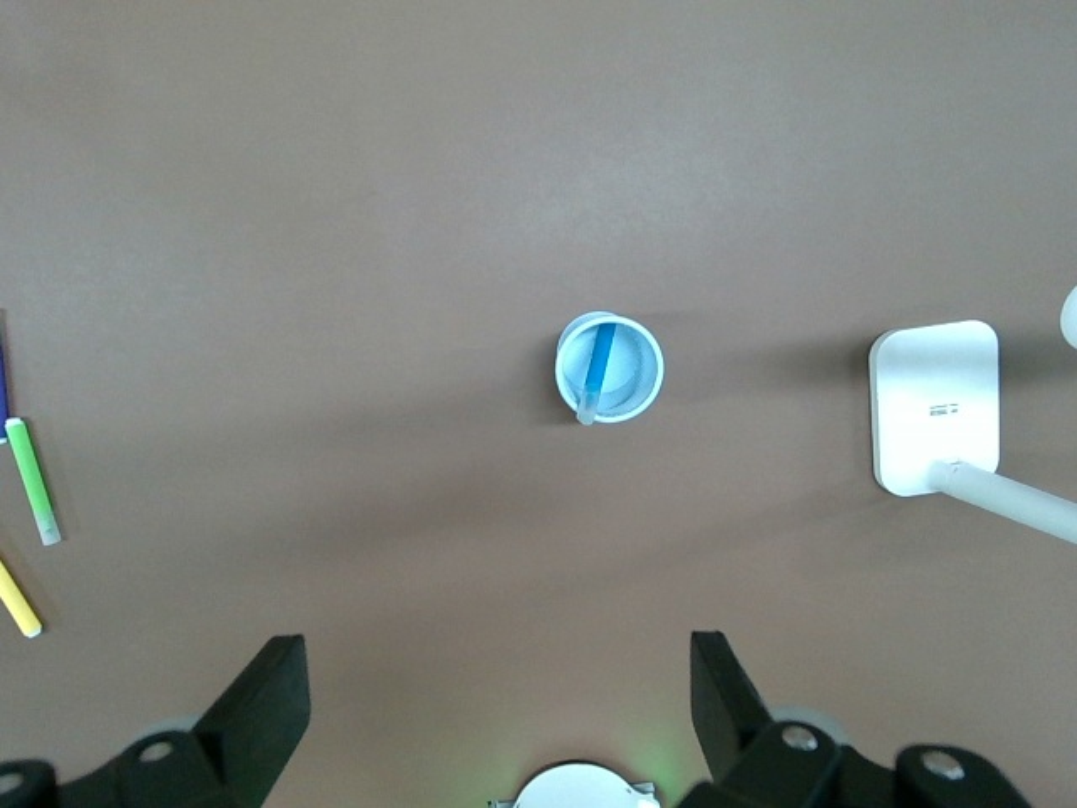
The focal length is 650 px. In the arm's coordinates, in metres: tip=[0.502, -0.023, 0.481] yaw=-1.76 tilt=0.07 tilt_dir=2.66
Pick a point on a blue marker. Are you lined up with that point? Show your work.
Blue marker: pixel (603, 340)
Going straight down, the gripper lands at: (536, 378)
Gap right in the image ≈ 0.060 m
Gap up in the image ≈ 0.041 m
Image right, in the arm's axes = (cos(yaw), sin(yaw)) = (cos(-1.76), sin(-1.76)) = (-0.188, -0.982)
Image up, in the arm's axes = (-sin(yaw), cos(yaw)) = (0.982, -0.188)
Move = gap right × image right + gap up × image up = 0.060 × (-0.188, -0.982) + 0.041 × (0.982, -0.188) = (0.029, -0.067) m
Target = tip + move = (0.502, -0.023) + (0.029, -0.067) = (0.531, -0.090) m
Length of the move = √(0.029² + (-0.067)²) = 0.073 m
Lined up (within 0.02 m)? 0.073 ≥ 0.02, so no
